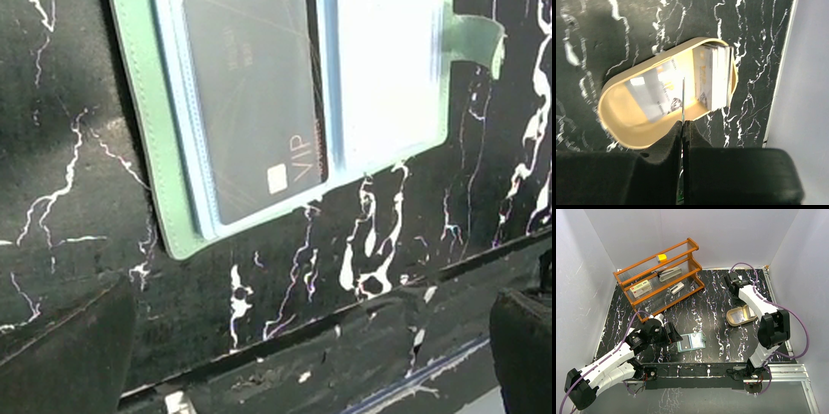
Where along the depth axis is the spot at pixel (x=240, y=350), counting from the camera (inches)?

10.9

Where along the depth axis is the spot at pixel (x=255, y=70), counting from the camera (inches)?

8.5

Where along the depth axis is the spot at pixel (x=207, y=125), counting from the camera (inches)?

8.4

Where along the depth axis is the spot at pixel (x=108, y=160), counting from the camera (inches)?

8.1

Where along the depth axis is the spot at pixel (x=472, y=128), counting from the camera (inches)?

12.6

Where along the depth axis is the spot at pixel (x=7, y=350), counting from the camera (inches)?

3.9

Please estimate how far the spot at pixel (x=279, y=151) lies from the spot at pixel (x=240, y=350). Give it in inches.

3.9

